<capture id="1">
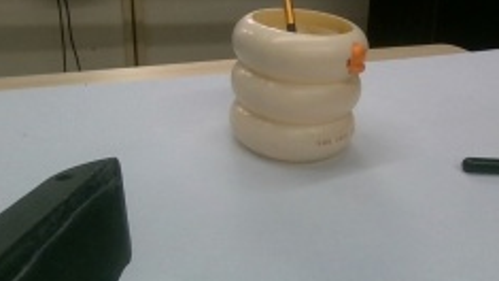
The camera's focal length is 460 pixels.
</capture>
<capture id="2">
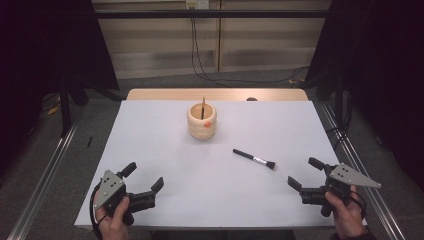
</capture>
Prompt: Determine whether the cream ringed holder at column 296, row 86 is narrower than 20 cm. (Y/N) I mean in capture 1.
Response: Y

